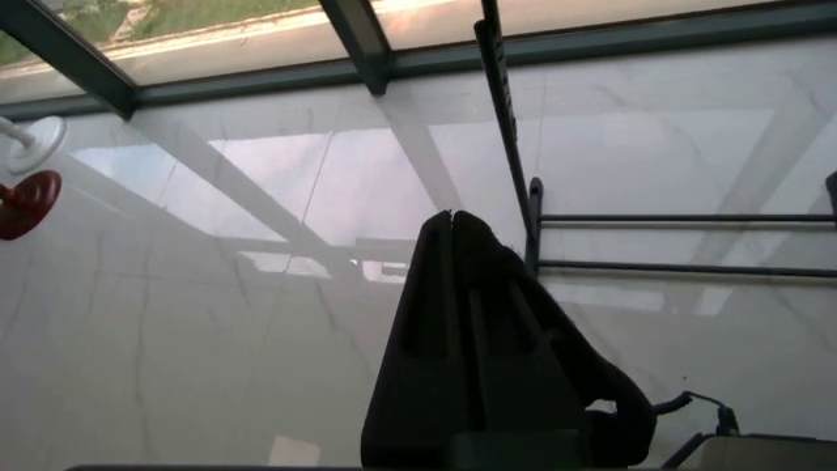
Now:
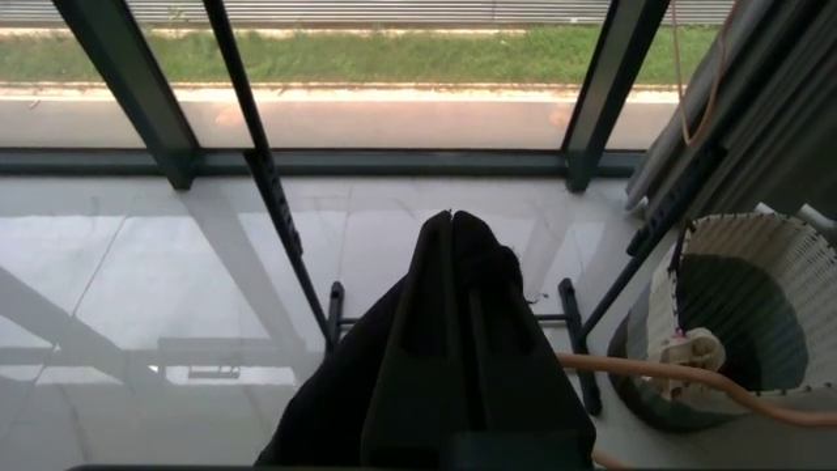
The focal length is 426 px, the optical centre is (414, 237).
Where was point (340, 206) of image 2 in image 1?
[535, 99]
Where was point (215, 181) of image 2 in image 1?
[406, 83]
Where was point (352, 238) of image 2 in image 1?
[549, 134]
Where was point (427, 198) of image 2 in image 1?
[638, 81]
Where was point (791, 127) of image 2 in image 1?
out of view
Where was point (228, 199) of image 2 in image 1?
[417, 100]
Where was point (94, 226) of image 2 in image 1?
[309, 136]
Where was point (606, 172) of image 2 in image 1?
out of view
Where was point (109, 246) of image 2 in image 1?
[323, 153]
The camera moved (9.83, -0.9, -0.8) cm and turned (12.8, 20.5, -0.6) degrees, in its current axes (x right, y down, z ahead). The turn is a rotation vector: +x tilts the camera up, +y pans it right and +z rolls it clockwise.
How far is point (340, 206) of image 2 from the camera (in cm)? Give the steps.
Same point in image 1: (535, 99)
Lens distortion: small
Corrected for the turn = (535, 99) rotated by (-12.8, -20.5, 0.6) degrees = (378, 203)
Disparity in x = 378 − 340 = 38 px
Pixels from centre = 378 − 414 = -36 px
Depth = (focal length × move right − pixels from centre × move ahead) / disparity = (426 × 9.83 − (-36) × (-0.8)) / 38 = (4187.58 − 28.8) / 38 = 4158.78 / 38 = 109.4 cm
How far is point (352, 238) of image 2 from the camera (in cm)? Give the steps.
Same point in image 1: (549, 134)
Lens distortion: small
Corrected for the turn = (549, 134) rotated by (-12.8, -20.5, 0.6) degrees = (391, 235)
Disparity in x = 391 − 352 = 39 px
Pixels from centre = 391 − 414 = -23 px
Depth = (focal length × move right − pixels from centre × move ahead) / disparity = (426 × 9.83 − (-23) × (-0.8)) / 39 = (4187.58 − 18.4) / 39 = 4169.18 / 39 = 106.9 cm
